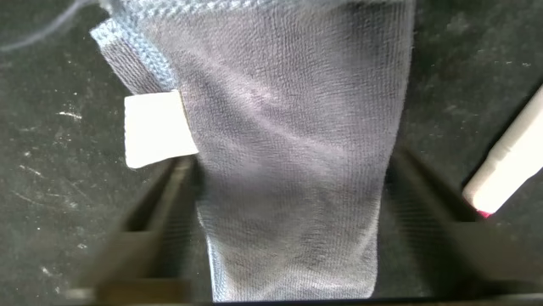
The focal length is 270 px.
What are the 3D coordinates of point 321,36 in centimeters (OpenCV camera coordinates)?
(1.9, -3.9, 9.3)

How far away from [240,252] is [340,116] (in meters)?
0.083

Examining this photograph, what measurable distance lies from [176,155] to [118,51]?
0.146ft

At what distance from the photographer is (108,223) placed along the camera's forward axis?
0.501 ft

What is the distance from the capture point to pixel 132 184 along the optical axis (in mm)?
138

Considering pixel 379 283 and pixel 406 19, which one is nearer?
pixel 406 19

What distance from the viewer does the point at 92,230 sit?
6.15 inches

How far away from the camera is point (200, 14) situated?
0.090m

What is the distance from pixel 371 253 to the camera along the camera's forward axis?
137 mm

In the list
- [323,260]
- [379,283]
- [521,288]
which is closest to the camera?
[521,288]

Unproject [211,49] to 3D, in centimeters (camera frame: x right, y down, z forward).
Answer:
(-1.9, -3.6, 9.6)

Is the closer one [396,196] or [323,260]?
[396,196]

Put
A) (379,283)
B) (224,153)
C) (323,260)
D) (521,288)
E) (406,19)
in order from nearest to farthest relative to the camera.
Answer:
(521,288)
(406,19)
(224,153)
(323,260)
(379,283)

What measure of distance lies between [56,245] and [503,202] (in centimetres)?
25.2

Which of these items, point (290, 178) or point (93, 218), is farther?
point (93, 218)

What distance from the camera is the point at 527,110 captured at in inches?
4.39

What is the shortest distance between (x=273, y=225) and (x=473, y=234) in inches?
3.07

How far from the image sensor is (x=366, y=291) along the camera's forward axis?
0.147 metres

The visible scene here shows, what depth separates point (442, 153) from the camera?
12.5cm

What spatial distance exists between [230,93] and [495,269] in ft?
0.309

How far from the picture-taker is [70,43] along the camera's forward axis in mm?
104

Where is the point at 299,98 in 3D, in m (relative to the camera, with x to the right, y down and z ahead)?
(0.012, -0.020, 0.103)

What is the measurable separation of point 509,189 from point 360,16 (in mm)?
105
